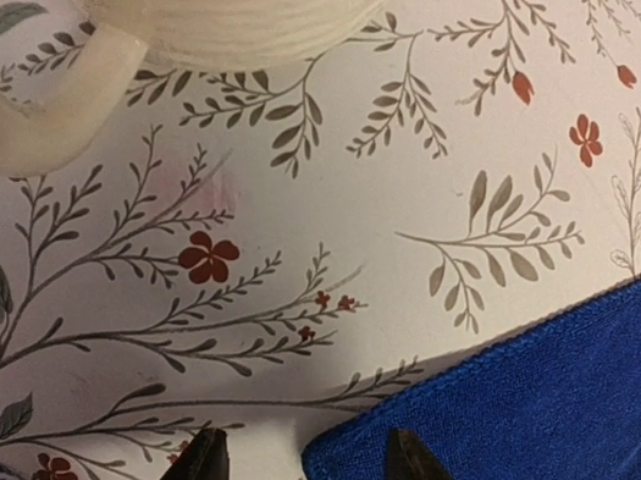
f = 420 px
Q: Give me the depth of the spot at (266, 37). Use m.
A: 0.081 meters.
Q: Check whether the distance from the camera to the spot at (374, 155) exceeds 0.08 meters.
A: Yes.
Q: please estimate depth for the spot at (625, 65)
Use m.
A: 0.122 meters.
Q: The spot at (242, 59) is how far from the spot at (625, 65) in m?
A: 0.143 meters.
